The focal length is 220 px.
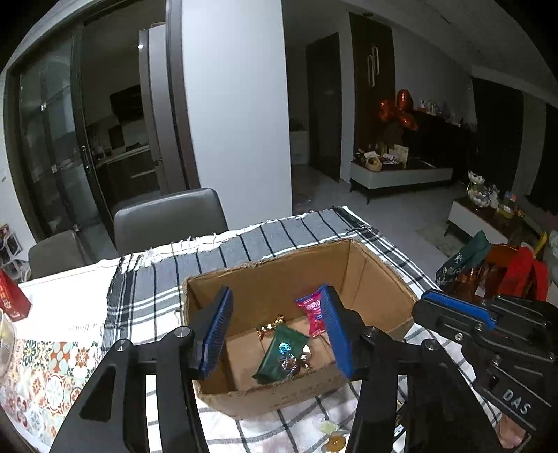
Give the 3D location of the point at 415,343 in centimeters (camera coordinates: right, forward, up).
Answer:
(23.6, 27.6, -18.1)

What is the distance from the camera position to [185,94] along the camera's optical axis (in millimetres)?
907

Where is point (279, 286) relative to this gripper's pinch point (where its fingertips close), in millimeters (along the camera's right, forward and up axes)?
(4, 156, -33)

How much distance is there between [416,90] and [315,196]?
7.139ft

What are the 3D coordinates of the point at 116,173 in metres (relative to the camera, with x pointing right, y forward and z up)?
(-2.442, 2.503, 0.978)

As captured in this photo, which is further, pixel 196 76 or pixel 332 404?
pixel 196 76

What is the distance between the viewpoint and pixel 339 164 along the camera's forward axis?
2666 mm

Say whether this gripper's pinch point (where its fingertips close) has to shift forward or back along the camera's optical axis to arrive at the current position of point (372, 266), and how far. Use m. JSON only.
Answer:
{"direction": "forward", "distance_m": 0.125}

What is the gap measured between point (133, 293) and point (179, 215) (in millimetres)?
271

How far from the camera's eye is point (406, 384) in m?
0.221

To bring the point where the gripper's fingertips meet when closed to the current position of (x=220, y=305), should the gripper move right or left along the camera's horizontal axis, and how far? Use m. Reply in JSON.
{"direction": "left", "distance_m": 0.027}

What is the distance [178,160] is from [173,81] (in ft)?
1.664

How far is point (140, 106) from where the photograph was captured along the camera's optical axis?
233.2cm

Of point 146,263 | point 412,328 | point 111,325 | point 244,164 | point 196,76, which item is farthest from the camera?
point 244,164

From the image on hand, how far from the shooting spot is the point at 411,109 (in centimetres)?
195.3

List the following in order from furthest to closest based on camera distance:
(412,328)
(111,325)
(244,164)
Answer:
(244,164), (111,325), (412,328)

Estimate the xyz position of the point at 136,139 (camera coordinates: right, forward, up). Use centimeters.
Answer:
(-222.7, 262.6, 154.6)

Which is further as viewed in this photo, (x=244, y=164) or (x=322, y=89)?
(x=322, y=89)

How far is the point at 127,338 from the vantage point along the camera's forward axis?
0.306 meters

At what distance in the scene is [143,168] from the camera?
2.642m

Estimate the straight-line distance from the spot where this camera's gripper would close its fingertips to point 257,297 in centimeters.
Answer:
16.4

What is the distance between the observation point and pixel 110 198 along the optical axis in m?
2.554

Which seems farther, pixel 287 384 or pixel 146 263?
pixel 146 263

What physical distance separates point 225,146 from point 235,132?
4.01 inches

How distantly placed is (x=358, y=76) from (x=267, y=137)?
1.585 m

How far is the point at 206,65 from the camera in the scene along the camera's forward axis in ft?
2.769

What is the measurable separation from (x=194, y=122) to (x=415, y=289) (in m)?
1.242
